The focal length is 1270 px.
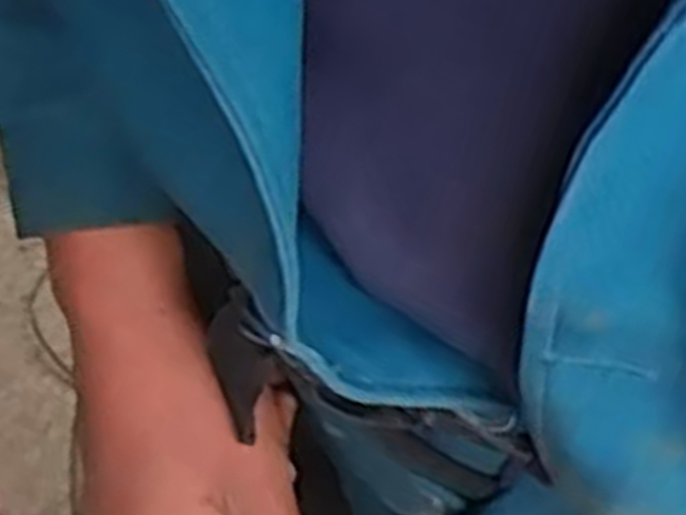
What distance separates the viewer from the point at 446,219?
0.297 m

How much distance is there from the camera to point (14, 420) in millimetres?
1469

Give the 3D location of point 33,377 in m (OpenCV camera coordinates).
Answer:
(-0.363, 0.141, 1.494)

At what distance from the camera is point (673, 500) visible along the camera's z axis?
288 millimetres

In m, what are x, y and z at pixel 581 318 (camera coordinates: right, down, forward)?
(0.050, 0.013, 0.265)

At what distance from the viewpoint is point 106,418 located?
1.561 ft

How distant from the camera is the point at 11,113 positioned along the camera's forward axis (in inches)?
19.06

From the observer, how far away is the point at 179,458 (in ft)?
1.532

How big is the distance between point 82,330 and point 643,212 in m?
0.285

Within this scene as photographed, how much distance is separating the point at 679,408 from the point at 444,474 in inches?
5.95

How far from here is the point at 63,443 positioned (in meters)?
1.459

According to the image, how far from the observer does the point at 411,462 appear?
419mm

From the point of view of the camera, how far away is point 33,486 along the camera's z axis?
1.428 metres

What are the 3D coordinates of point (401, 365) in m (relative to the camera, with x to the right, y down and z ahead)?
(0.014, 0.026, 0.306)
